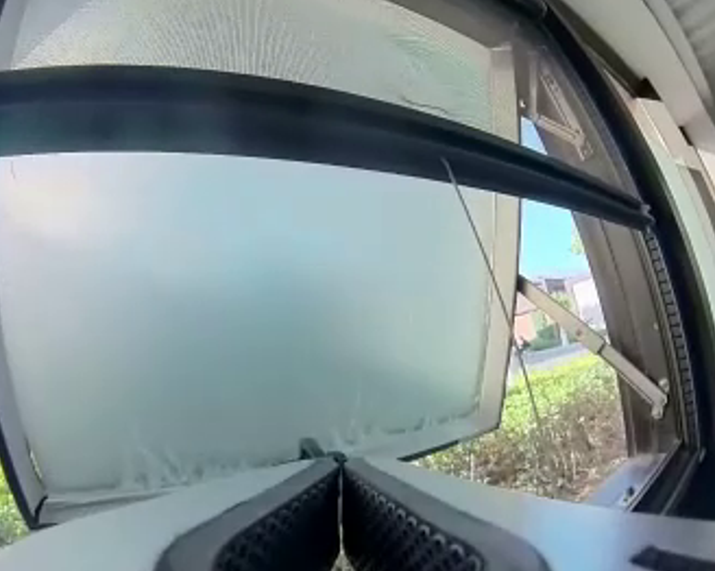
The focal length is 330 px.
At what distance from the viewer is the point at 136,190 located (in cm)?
32.6

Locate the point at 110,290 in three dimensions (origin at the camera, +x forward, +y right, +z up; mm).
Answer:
(321, -284, -4)

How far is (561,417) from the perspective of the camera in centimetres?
180.4

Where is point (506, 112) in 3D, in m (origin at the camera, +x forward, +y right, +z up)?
(0.551, 0.279, 0.322)

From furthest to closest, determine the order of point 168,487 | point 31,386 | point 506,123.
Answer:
1. point 506,123
2. point 168,487
3. point 31,386

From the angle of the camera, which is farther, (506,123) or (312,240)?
(506,123)

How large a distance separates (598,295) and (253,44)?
63.0 centimetres

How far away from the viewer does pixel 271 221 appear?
16.09 inches

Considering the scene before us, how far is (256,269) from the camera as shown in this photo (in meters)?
0.404

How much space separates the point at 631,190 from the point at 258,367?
0.578 meters

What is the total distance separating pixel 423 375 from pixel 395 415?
0.083 m

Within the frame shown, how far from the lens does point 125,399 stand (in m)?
0.335

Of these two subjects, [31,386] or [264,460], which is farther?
[264,460]

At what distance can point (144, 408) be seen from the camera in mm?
347

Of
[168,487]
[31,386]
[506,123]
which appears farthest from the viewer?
[506,123]

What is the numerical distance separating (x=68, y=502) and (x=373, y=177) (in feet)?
2.054

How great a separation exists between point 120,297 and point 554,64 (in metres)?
0.745

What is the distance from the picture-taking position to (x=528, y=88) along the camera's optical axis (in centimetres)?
52.4

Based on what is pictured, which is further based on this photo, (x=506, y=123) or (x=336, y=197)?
(x=506, y=123)

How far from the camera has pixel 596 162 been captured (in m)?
0.441

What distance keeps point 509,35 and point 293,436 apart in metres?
0.796

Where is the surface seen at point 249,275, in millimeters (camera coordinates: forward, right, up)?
(402, -136, 13)

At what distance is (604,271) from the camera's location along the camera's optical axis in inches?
18.03
